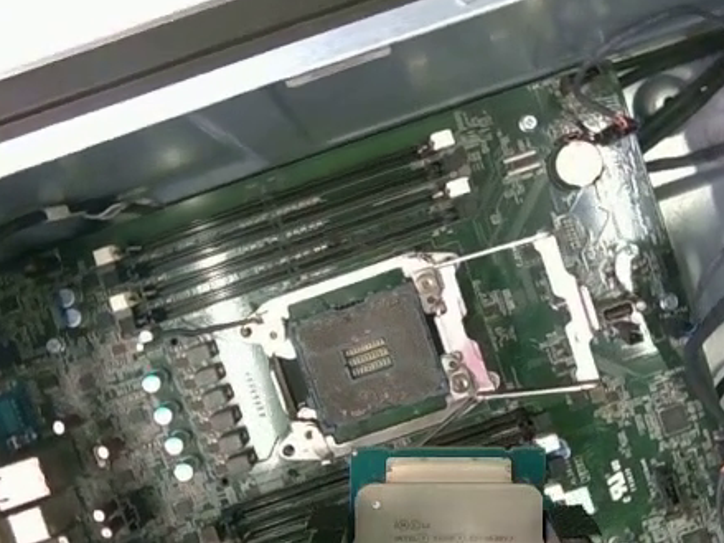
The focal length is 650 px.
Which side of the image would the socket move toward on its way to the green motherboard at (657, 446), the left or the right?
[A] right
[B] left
[A] right

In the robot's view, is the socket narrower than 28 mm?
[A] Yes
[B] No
[B] No

